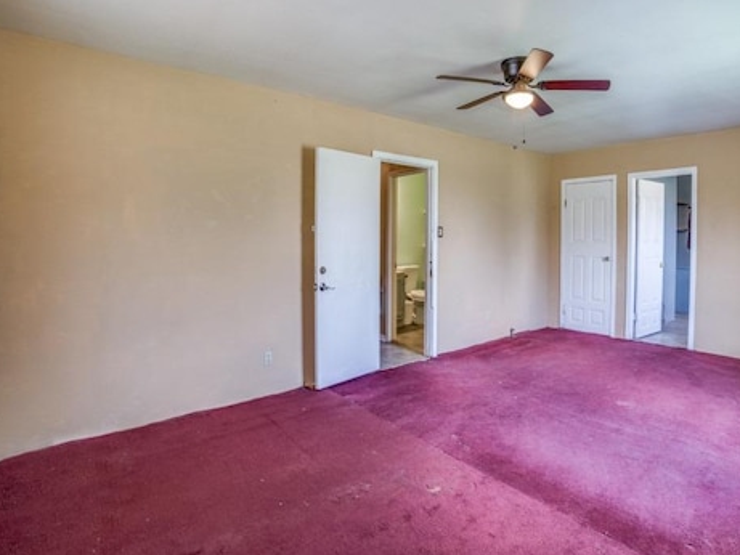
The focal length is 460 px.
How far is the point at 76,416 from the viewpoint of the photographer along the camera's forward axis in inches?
125

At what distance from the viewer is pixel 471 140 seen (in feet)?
16.7

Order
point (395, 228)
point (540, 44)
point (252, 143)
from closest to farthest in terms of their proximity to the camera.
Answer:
1. point (540, 44)
2. point (252, 143)
3. point (395, 228)

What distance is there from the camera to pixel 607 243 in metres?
5.46

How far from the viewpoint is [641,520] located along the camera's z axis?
2.06 meters

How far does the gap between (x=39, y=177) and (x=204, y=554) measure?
232 cm

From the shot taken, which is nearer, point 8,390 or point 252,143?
point 8,390

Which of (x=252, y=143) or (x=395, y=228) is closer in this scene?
(x=252, y=143)

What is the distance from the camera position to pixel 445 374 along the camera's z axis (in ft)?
14.1

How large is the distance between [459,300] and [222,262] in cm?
266

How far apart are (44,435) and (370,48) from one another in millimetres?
3063

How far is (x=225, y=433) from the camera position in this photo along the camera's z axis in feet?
10.5

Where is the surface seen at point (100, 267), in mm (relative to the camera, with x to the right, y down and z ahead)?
(-1692, -87, 3165)

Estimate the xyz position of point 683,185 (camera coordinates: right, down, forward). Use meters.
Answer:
(5.15, -1.51, 6.78)

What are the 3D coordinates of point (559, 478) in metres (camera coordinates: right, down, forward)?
(1.04, 1.08, 2.44)

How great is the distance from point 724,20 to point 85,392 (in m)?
4.33

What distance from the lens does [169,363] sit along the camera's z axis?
3445 millimetres

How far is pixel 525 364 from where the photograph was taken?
449cm

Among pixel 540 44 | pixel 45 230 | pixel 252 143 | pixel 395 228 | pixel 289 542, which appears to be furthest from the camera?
pixel 395 228

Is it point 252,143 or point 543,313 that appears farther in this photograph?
point 543,313

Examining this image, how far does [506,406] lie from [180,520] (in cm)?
222

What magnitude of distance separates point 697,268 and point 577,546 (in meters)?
4.03

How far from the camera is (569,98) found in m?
3.46
